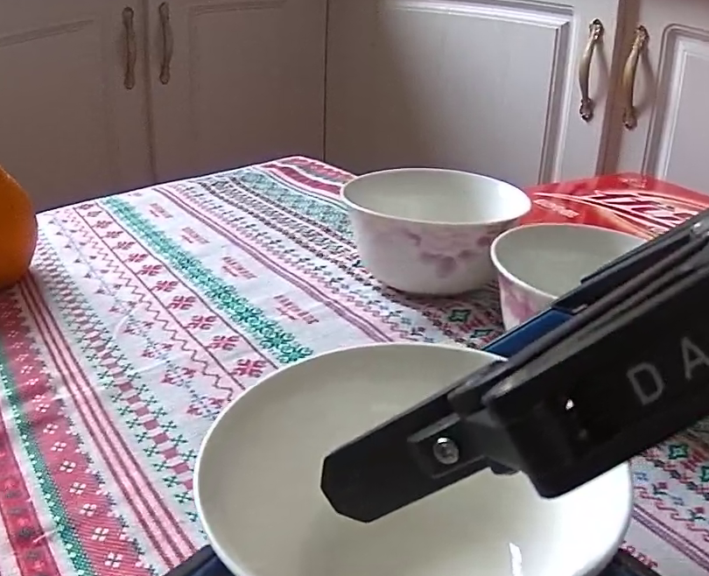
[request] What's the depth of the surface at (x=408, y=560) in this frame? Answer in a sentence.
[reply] Its depth is about 0.163 m.
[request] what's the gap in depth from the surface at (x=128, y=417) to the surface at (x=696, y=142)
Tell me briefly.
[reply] Close to 0.467 m.
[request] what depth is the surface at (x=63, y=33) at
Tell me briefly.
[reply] 0.929 m or so.
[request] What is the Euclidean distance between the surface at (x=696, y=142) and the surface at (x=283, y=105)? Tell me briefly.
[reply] Best guess: 0.781 m.
